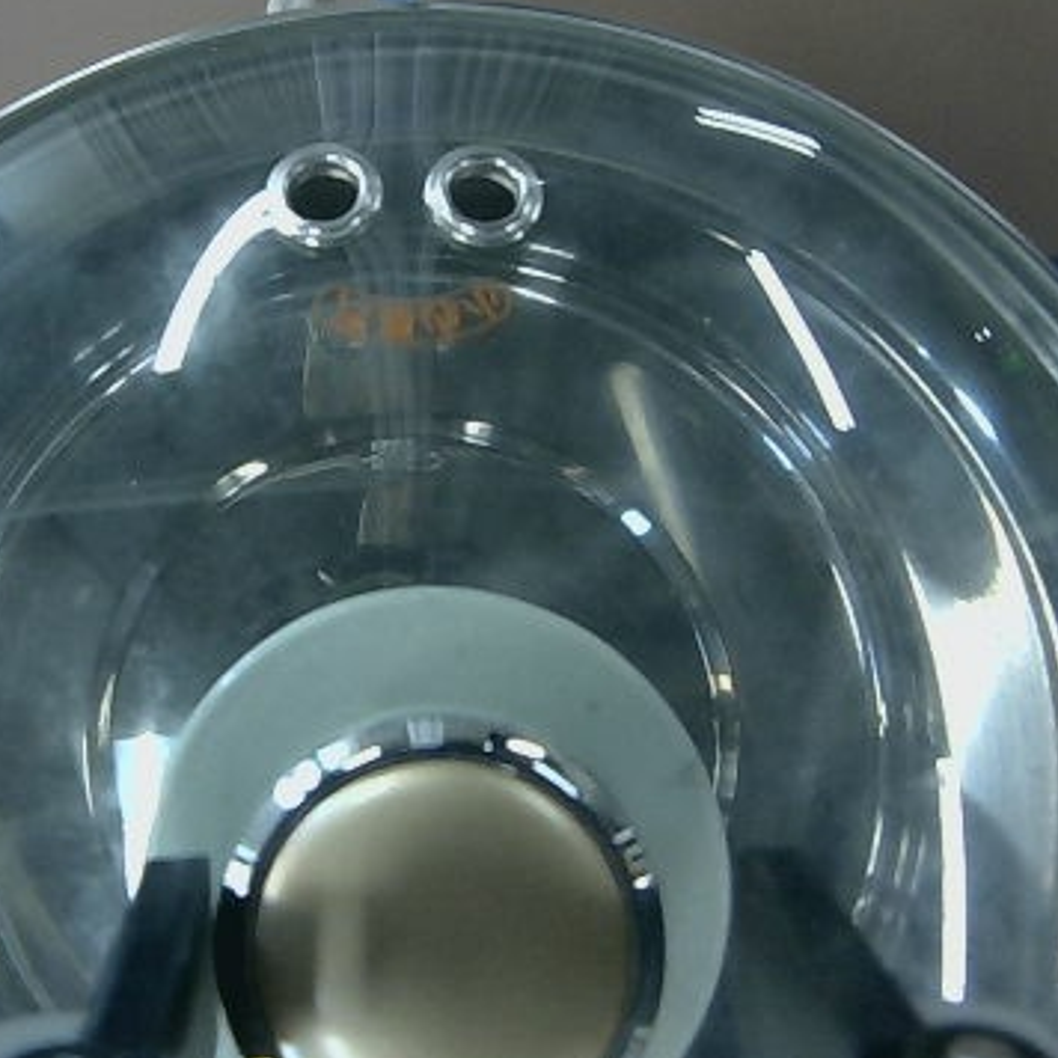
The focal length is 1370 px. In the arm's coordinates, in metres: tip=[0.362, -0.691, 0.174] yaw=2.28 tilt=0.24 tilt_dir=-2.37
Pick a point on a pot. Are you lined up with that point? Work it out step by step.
Pot: at (474, 479)
Going straight down, the gripper lands at: (470, 920)
Gap right in the picture ≈ 0.004 m
Gap up in the picture ≈ 0.056 m
Picture right, in the arm's axes = (cos(yaw), sin(yaw)) = (cos(2.28), sin(2.28)) = (-0.651, 0.759)
Picture up, in the arm's axes = (-sin(yaw), cos(yaw)) = (-0.759, -0.651)
Move = gap right × picture right + gap up × picture up = 0.004 × (-0.651, 0.759) + 0.056 × (-0.759, -0.651) = (-0.045, -0.033) m
Target = tip + move = (0.362, -0.691) + (-0.045, -0.033) = (0.317, -0.724) m
Length of the move = √((-0.045)² + (-0.033)²) = 0.056 m
Lined up (within 0.02 m)? 0.056 ≥ 0.02, so no
